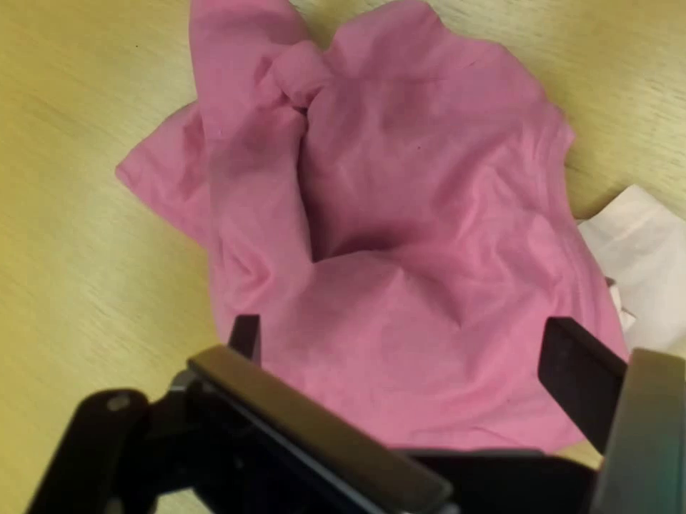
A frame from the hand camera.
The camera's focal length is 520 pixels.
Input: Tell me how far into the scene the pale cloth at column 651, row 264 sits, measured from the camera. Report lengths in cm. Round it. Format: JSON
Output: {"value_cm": 29}
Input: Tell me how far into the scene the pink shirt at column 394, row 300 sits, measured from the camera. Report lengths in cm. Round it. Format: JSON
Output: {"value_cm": 26}
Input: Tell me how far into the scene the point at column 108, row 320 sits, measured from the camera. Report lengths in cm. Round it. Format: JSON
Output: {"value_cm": 38}
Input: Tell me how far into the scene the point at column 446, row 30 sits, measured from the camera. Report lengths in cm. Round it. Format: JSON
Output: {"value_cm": 31}
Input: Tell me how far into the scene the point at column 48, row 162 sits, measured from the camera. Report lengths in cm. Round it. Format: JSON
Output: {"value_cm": 39}
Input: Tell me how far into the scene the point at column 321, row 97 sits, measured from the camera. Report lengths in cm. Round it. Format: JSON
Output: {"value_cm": 29}
